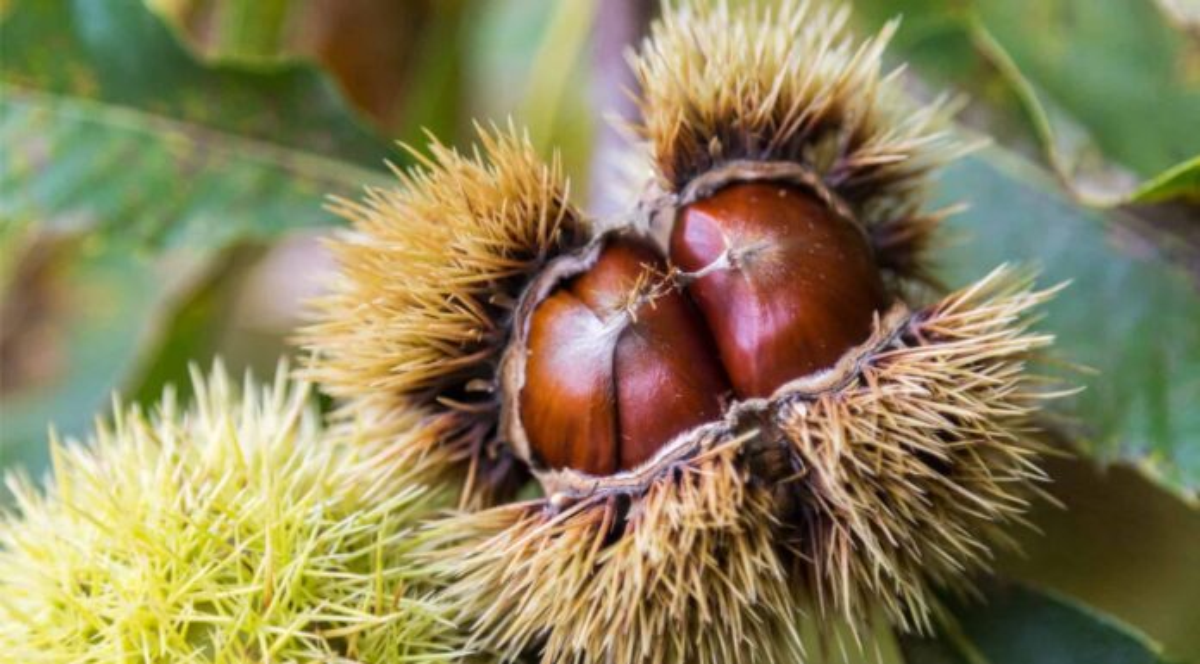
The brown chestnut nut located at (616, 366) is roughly 0.027 m across.
